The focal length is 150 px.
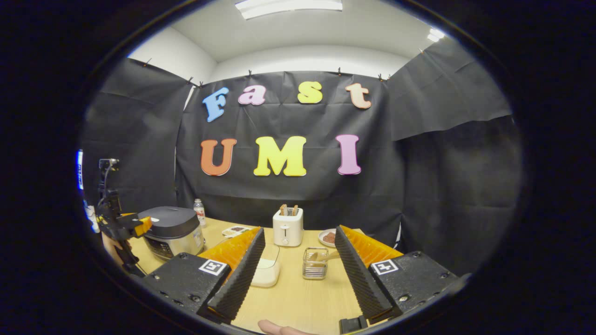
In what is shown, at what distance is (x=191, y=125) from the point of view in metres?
1.009

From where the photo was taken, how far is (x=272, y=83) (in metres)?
1.103

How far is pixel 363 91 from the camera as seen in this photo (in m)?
1.054

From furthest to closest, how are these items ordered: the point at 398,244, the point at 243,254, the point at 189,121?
the point at 189,121, the point at 398,244, the point at 243,254

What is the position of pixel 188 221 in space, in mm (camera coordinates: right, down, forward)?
(-374, 197, 378)

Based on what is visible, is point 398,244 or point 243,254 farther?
point 398,244

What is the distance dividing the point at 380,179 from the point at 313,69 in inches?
53.11

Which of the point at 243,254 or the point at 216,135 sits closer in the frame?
the point at 243,254

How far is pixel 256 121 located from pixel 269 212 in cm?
78.4

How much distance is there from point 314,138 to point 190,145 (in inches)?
40.19

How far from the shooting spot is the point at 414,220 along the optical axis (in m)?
0.770

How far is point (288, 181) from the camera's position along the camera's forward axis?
1037 millimetres

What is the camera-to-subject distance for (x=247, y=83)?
1.113 m

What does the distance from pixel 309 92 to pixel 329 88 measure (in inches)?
7.37

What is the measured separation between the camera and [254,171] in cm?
104.8

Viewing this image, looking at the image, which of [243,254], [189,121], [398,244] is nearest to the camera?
[243,254]

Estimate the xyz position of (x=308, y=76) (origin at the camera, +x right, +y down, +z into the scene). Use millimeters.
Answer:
(89, -964, 1094)

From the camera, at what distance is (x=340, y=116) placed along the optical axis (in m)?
1.045

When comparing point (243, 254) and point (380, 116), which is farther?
point (380, 116)

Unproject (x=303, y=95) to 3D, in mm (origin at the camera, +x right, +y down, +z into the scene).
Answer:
(43, -698, 1081)

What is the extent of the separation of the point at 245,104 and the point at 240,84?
0.296m

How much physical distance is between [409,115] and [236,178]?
1.414 metres

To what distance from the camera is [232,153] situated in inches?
41.54
